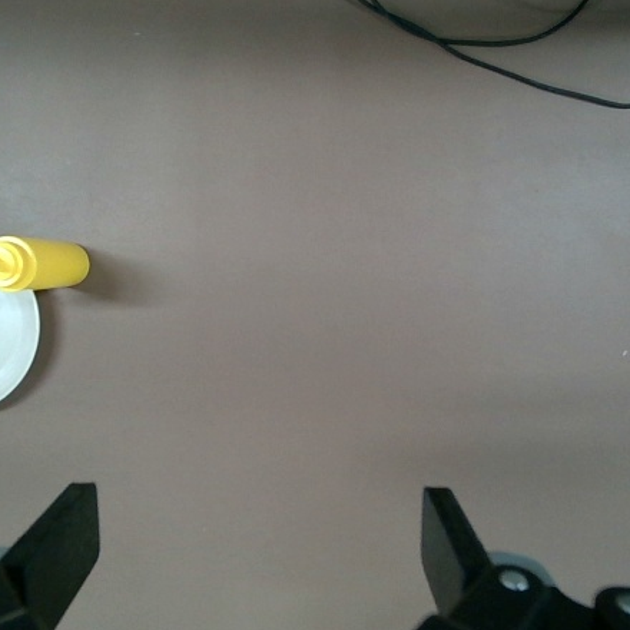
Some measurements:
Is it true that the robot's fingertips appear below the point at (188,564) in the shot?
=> no
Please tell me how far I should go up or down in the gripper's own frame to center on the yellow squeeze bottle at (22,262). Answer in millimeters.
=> up by 54 millimeters
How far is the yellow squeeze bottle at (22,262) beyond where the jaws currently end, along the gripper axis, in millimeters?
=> approx. 302 millimeters
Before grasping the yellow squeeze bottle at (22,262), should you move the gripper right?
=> no
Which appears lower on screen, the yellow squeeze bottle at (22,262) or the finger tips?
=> the finger tips
